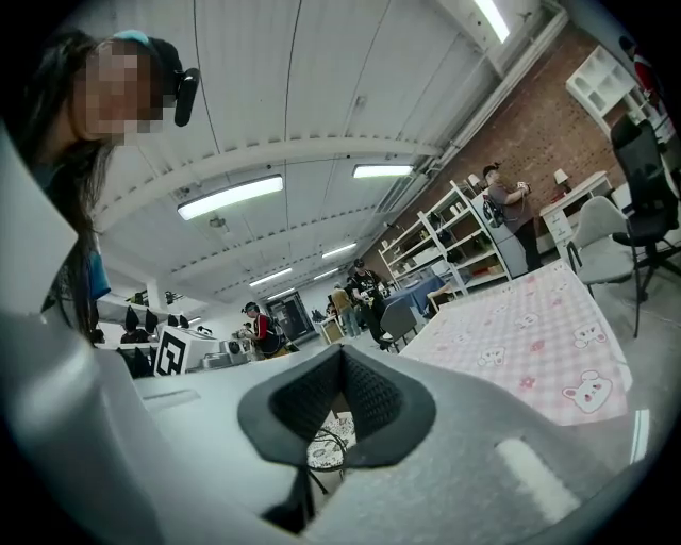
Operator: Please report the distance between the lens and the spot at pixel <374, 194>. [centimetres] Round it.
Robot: 341 centimetres
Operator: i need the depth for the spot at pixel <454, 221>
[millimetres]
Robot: 2633 millimetres
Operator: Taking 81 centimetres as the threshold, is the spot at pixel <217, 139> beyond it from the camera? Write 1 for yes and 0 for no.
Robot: 1
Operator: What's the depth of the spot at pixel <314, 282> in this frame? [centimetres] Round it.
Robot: 573 centimetres
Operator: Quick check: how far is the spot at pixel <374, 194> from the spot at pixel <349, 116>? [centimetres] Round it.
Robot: 205 centimetres
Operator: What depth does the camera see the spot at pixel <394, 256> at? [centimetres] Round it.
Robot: 445 centimetres
